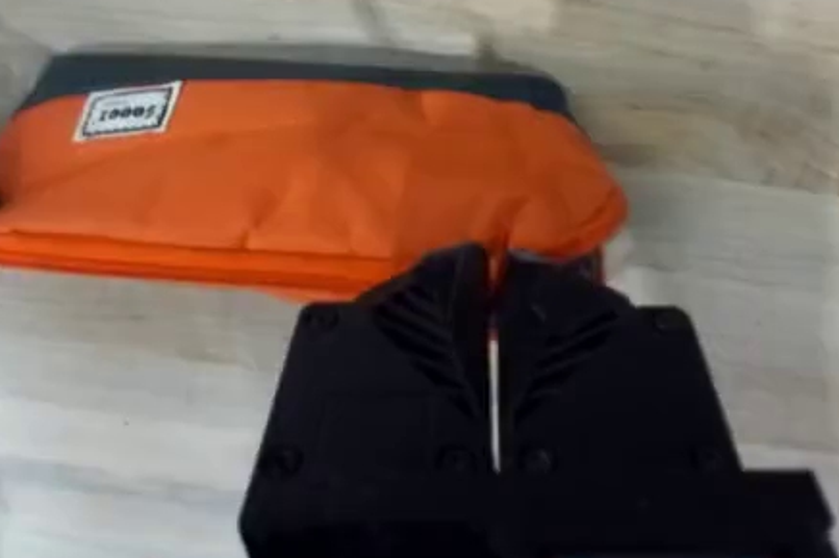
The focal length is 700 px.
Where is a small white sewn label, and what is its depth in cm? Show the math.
Position in the image: (126, 110)
Edge pixels: (81, 117), (174, 106)
Apparent size = √((174 - 81)² + (117 - 106)²) = 94 px
Physical size ≈ 3.5 cm
Distance = focal length × physical size / apparent size = 700 × 3.5 / 94 = 26.1 cm
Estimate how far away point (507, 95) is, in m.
0.260
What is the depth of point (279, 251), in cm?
22.1
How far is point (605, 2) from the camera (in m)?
0.253
